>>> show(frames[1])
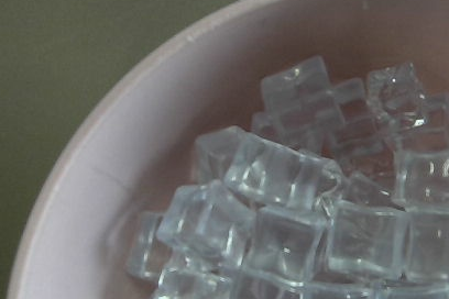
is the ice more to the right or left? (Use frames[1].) right
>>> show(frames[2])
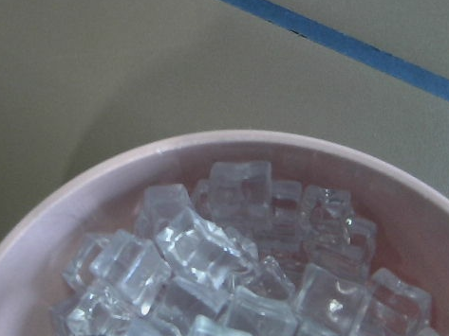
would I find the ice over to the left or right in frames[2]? left
